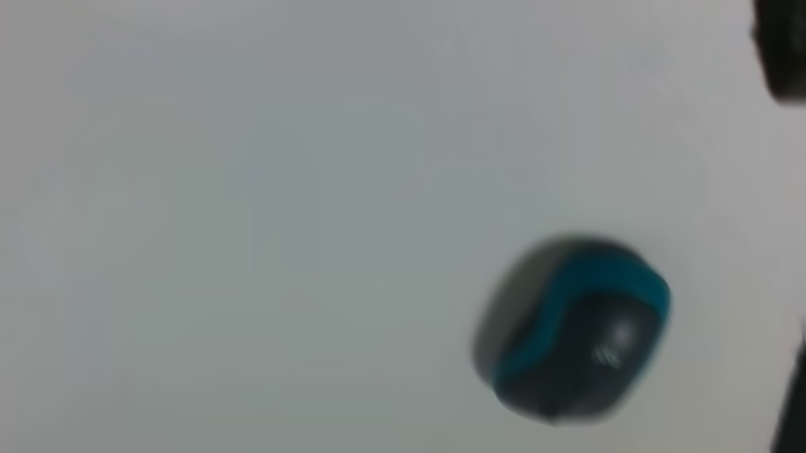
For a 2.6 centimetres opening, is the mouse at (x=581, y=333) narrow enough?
no

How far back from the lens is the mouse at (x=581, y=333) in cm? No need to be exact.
44 centimetres

